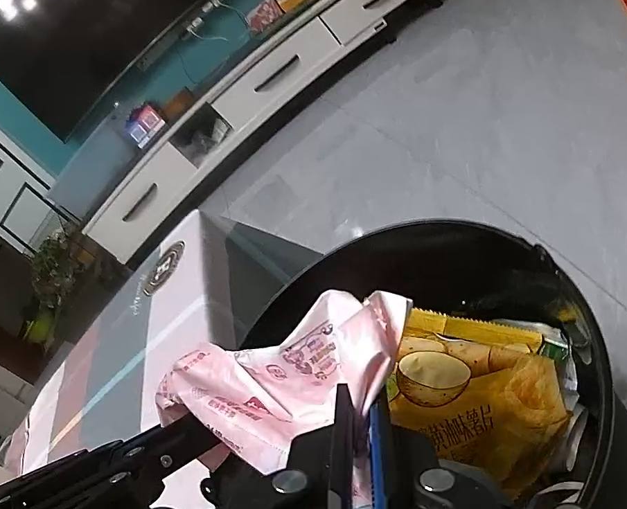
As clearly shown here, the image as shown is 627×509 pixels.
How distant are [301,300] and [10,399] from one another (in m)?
3.246

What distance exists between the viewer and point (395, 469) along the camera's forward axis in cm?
8.2

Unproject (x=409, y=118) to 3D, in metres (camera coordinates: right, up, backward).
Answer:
(0.281, 0.419, -1.230)

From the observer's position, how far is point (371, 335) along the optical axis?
0.129 metres

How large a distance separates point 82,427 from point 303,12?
1.742 metres

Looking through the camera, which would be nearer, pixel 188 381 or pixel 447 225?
pixel 188 381

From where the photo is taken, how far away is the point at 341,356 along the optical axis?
0.435 feet

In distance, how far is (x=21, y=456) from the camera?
0.555 meters

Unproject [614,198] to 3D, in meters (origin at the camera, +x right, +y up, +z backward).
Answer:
(0.523, 0.111, -0.611)

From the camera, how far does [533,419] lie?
17.9cm

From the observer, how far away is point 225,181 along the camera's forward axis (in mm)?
1918

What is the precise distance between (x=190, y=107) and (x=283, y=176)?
576 mm

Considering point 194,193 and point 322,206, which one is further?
point 194,193

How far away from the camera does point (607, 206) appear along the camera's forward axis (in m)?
0.614

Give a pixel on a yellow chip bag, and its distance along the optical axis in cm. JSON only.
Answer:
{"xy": [467, 401], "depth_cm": 18.7}

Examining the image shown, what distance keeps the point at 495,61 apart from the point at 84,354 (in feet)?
4.248

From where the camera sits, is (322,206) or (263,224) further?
(263,224)

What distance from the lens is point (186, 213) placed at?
6.357 ft
